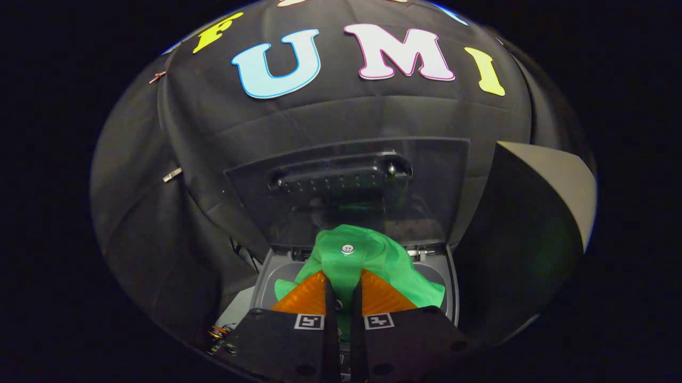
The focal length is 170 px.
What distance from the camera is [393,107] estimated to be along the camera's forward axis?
0.483m

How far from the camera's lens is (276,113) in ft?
1.576

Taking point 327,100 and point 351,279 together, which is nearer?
point 351,279

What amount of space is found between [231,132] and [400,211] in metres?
0.643

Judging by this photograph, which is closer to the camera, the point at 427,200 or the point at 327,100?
the point at 427,200

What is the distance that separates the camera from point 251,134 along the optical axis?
51.7cm

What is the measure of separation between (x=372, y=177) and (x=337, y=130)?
1.322 ft

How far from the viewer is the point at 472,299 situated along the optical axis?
0.180 metres

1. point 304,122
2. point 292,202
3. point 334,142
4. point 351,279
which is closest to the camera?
point 351,279

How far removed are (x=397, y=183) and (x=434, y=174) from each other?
5.0 cm

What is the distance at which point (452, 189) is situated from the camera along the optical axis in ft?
0.675

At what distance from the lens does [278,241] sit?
324 millimetres

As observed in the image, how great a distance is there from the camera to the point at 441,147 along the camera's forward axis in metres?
0.173

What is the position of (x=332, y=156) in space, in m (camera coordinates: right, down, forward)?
(-0.015, -0.059, 0.204)

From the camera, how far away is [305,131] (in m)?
0.529

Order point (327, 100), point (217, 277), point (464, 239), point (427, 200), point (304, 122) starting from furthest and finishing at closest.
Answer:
point (217, 277) > point (304, 122) > point (327, 100) > point (464, 239) > point (427, 200)

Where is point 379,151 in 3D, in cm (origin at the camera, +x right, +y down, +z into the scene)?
(4.0, -6.3, 19.2)

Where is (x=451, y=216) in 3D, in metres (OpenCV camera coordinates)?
(0.165, 0.032, 0.234)

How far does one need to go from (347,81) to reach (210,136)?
0.567 metres

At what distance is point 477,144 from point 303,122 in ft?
2.267

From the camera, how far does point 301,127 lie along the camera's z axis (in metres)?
0.520

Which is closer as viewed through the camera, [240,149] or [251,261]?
[240,149]

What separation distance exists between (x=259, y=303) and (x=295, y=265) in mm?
122
